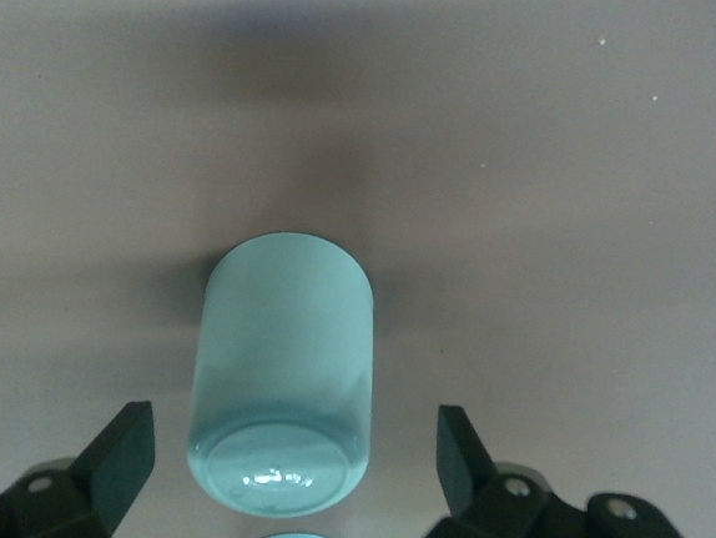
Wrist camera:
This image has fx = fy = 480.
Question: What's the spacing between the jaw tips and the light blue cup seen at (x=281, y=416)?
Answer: 28 mm

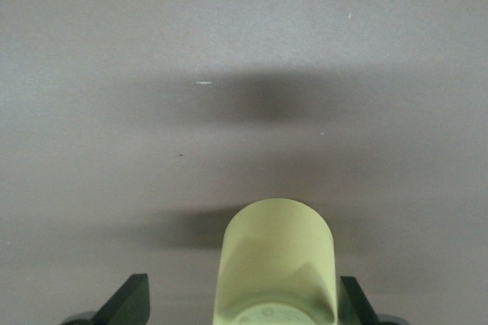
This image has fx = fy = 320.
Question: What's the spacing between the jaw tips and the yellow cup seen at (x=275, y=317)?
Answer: 32 mm

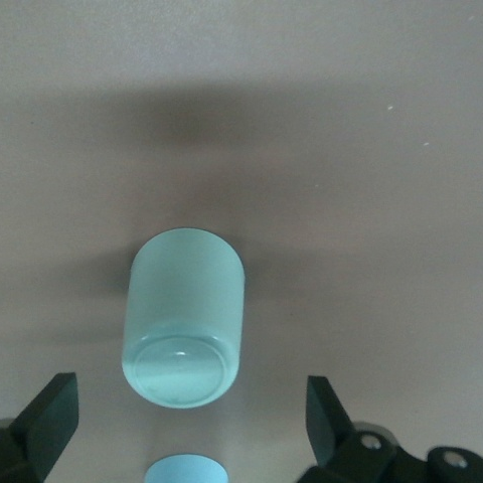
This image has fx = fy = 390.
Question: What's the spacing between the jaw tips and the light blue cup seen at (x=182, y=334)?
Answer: 24 mm

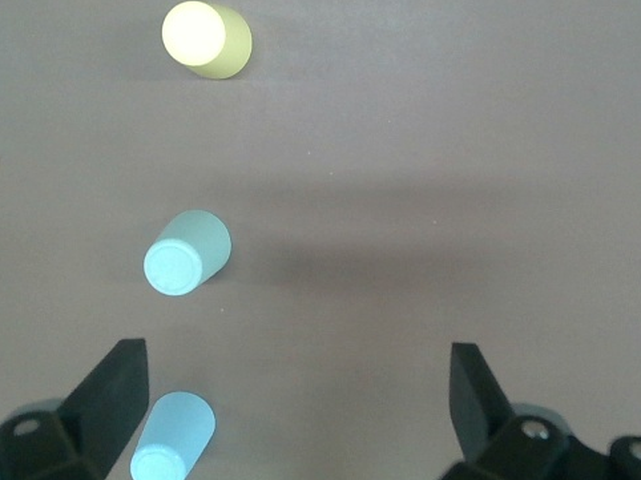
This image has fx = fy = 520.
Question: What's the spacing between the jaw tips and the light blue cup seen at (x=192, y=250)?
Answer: 343 mm

